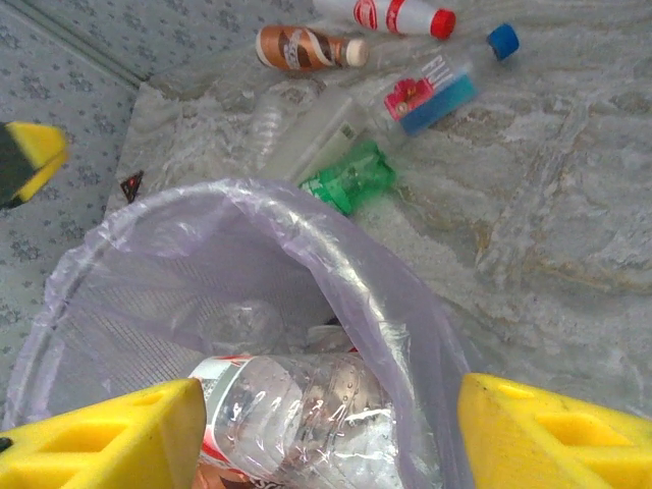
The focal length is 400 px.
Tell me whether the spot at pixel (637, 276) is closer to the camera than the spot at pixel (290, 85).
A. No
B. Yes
B

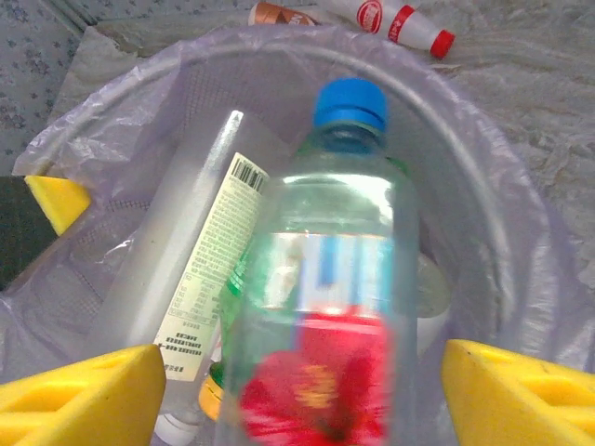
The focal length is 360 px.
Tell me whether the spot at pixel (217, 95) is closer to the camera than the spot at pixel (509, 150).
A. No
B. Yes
A

